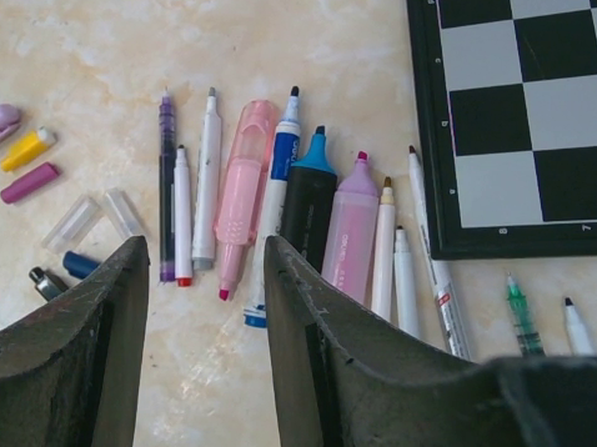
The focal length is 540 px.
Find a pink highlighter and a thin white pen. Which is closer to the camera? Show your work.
Pink highlighter: at (252, 145), depth ~ 31.6 cm
Thin white pen: at (402, 255), depth ~ 28.0 cm
Depths: 28.0 < 31.6
Closer to the camera: thin white pen
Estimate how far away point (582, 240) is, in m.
0.247
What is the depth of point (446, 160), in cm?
27.3
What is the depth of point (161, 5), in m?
0.371
